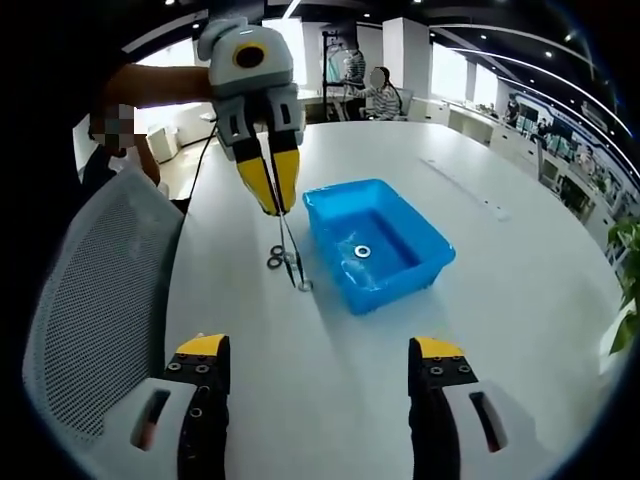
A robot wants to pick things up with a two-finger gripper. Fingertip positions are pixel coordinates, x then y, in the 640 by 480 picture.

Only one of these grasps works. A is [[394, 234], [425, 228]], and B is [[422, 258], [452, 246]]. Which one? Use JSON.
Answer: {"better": "A", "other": "off_balance"}

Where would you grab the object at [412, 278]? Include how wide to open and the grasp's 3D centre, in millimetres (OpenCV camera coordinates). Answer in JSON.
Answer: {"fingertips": [[303, 232], [331, 231]], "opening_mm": 34, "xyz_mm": [-5, -15, 257]}

